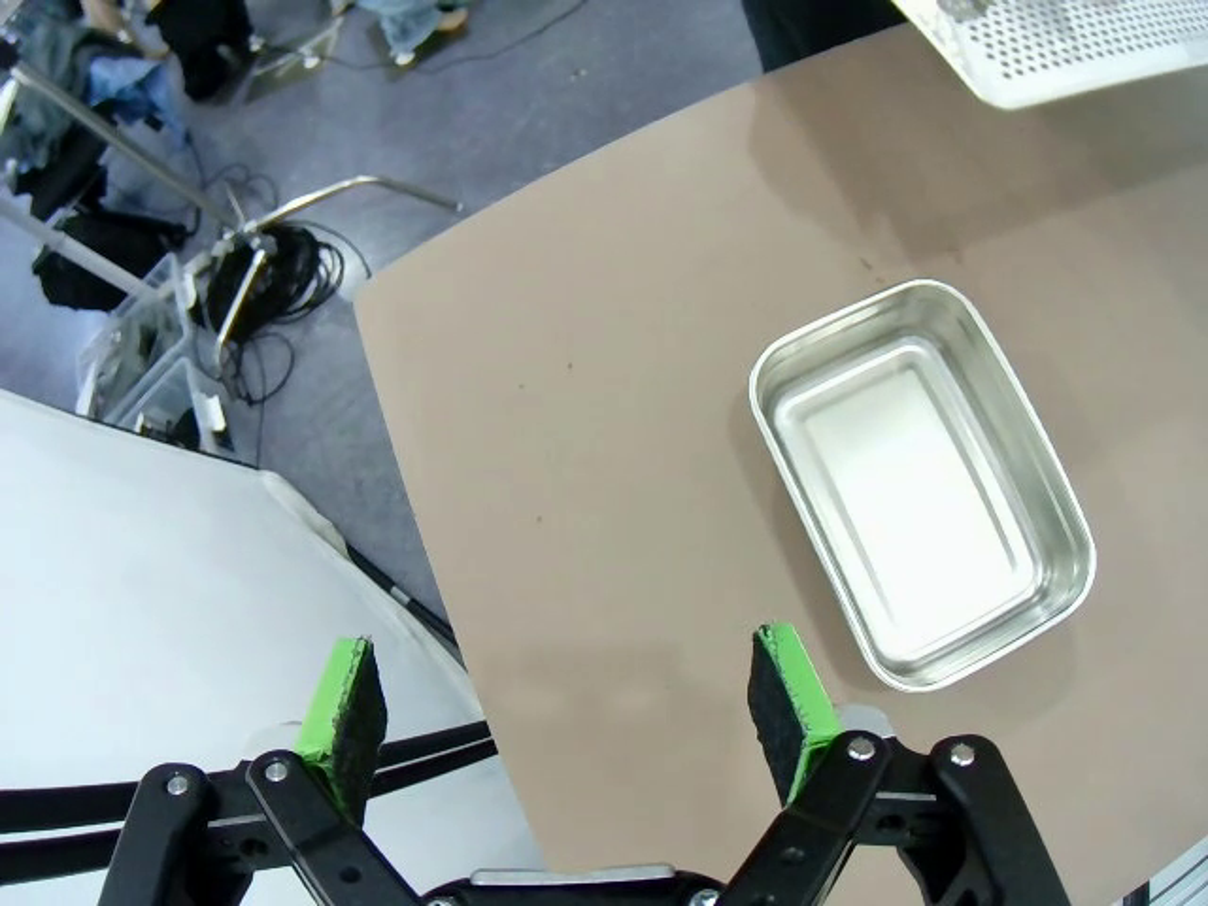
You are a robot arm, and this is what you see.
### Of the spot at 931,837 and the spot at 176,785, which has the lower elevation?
spot at 931,837

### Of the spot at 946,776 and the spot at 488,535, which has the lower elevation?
spot at 488,535

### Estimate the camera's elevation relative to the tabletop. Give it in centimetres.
37.4

